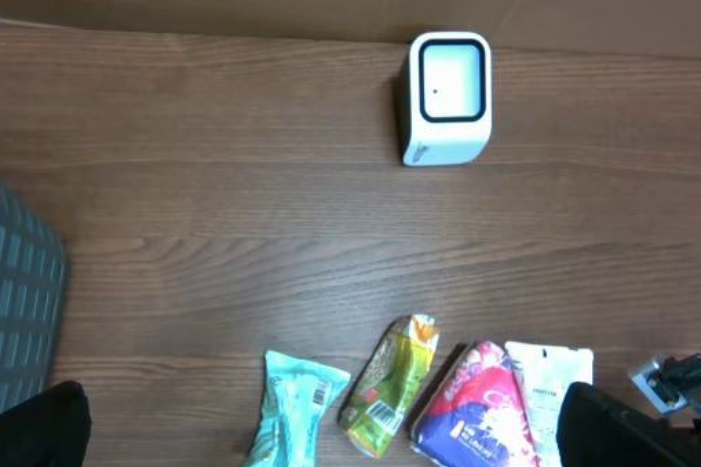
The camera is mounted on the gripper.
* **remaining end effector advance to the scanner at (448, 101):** 41.9 centimeters
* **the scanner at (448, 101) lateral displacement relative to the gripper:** right by 13.6 centimeters
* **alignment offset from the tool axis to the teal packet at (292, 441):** left by 2.3 centimeters, then down by 26.8 centimeters
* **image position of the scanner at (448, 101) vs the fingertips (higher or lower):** higher
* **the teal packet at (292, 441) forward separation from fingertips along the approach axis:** 22.1 centimeters
